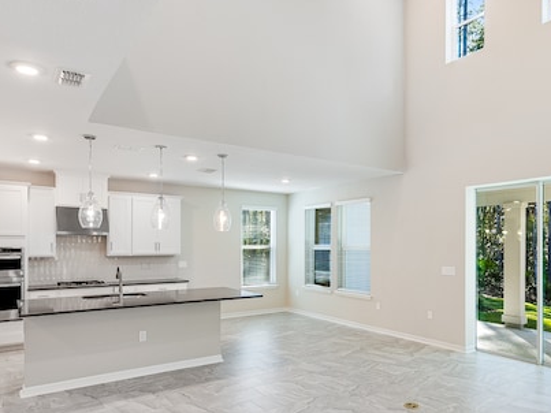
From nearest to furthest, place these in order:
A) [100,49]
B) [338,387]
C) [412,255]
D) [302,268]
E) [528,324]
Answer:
[100,49]
[338,387]
[528,324]
[412,255]
[302,268]

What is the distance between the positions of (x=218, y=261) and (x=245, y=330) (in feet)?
5.65

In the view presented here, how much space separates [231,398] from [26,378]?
6.85 ft

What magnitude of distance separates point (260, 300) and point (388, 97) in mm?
4787

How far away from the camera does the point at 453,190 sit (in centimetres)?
590

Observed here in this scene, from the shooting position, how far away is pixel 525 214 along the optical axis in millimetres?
5297

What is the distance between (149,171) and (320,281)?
3949 millimetres

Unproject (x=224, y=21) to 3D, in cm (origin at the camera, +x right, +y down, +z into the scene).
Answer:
(-56, -209, 494)

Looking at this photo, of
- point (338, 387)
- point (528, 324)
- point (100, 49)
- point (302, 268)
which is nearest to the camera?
point (100, 49)

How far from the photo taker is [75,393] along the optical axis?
4198 mm

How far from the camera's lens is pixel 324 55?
5820mm

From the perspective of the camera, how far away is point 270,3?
17.5ft

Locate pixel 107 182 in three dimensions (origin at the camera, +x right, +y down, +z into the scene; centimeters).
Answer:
(-271, -36, 690)

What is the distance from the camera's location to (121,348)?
4.67 m

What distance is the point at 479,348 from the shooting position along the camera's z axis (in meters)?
5.65

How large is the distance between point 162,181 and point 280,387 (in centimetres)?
447

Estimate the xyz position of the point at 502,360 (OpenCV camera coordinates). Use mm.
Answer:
(2990, 2027, 5185)

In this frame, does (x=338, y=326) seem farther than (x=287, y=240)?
No

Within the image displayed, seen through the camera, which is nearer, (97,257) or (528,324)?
(528,324)

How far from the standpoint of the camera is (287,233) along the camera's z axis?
9.27m

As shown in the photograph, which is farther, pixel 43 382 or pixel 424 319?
pixel 424 319

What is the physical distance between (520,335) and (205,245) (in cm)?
554

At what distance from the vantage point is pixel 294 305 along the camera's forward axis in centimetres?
890
